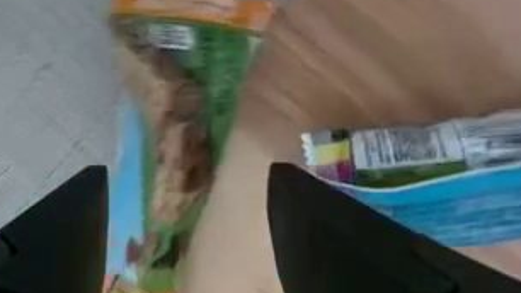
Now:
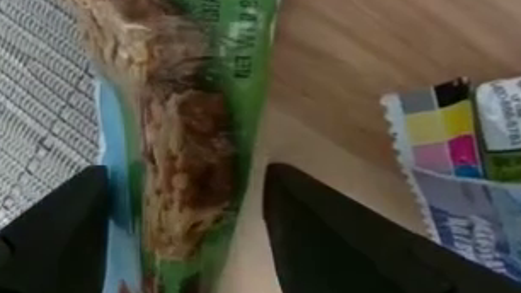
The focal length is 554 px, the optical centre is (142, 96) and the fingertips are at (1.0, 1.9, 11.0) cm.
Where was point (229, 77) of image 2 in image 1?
[212, 115]
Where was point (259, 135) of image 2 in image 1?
[226, 149]
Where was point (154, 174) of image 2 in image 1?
[162, 170]
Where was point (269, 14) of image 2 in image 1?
[239, 80]
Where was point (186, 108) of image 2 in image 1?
[186, 132]
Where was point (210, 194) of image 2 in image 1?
[194, 183]
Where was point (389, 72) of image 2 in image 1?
[306, 119]
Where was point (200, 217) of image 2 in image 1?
[187, 197]
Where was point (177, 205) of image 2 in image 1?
[174, 189]
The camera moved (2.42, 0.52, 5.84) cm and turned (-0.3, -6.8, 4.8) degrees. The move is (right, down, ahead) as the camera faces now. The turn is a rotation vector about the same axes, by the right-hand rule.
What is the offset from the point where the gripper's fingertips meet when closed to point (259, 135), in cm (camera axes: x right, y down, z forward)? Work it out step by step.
In image 1: (226, 149)
Lens distortion: small
With the camera's turn undone = (226, 149) rotated by (0.3, 6.8, -4.8) degrees = (299, 137)
Shift in x = 299 - 259 = 40 px
Pixels from centre = 299 - 142 = 157 px
Depth = (focal length · move right - pixels from centre · move ahead) / shift = (554 · 2.42 - 157 · 5.84) / 40 = (1340.68 - 916.88) / 40 = 423.8 / 40 = 10.6 cm
Right of the camera = (x - centre x) · depth / focal length = (259 - 142) · 10.6 / 554 = 2.2 cm
Down from the camera = (y - centre y) · depth / focal length = (135 - 96) · 10.6 / 554 = 0.7 cm
Offset = (right, down, depth) - fingertips = (2.2, 0.7, 10.6) - (1.0, 1.9, 11.0) = (1.2, -1.2, -0.4) cm
If I closed now, would that point be between the fingertips? maybe
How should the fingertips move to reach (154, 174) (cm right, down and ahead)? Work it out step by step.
In image 1: (162, 170)
Lens distortion: small
With the camera's turn undone = (162, 170) rotated by (0.3, 6.8, -4.8) degrees = (234, 163)
Shift in x = 234 - 154 = 80 px
Pixels from centre = 234 - 142 = 92 px
Depth = (focal length · move right - pixels from centre · move ahead) / shift = (554 · 2.42 - 92 · 5.84) / 80 = (1340.68 - 537.28) / 80 = 803.4 / 80 = 10.0 cm
Right of the camera = (x - centre x) · depth / focal length = (154 - 142) · 10.0 / 554 = 0.2 cm
Down from the camera = (y - centre y) · depth / focal length = (174 - 96) · 10.0 / 554 = 1.4 cm
Offset = (right, down, depth) - fingertips = (0.2, 1.4, 10.0) - (1.0, 1.9, 11.0) = (-0.8, -0.5, -1.0) cm
If I closed now, would that point be between the fingertips? yes
